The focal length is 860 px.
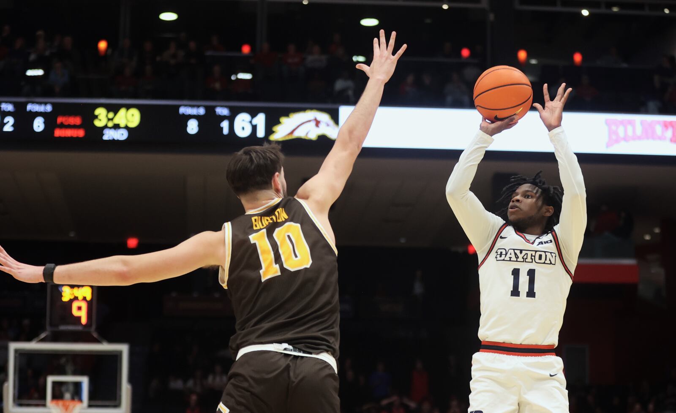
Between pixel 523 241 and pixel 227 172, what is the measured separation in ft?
6.67

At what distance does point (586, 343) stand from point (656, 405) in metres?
4.23

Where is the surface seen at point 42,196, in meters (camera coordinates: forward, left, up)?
(20.06, 6.92, 0.24)

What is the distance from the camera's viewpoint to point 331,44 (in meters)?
20.4

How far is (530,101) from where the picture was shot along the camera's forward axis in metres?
5.80

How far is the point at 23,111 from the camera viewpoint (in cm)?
1470

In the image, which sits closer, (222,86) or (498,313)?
(498,313)

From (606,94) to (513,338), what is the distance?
12838mm

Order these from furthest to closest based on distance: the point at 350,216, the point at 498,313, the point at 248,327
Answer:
the point at 350,216 > the point at 498,313 > the point at 248,327

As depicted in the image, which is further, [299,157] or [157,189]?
[157,189]

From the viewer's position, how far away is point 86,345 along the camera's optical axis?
12.2 m

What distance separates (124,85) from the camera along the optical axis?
604 inches

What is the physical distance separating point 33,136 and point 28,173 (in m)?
3.80

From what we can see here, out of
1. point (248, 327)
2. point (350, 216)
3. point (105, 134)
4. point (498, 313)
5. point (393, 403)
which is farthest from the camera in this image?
point (350, 216)

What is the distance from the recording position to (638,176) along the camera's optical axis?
17328 millimetres

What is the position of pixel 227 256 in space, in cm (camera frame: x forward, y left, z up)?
(349, 45, -20)

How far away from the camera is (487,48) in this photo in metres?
18.0

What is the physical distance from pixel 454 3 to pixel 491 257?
16.7 metres

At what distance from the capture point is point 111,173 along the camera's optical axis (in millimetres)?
17844

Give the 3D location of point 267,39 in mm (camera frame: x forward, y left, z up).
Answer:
(23766, 1950, 4644)

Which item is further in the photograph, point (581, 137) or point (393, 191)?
point (393, 191)

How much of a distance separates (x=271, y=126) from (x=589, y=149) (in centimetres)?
561

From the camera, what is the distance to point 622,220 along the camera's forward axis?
56.1ft
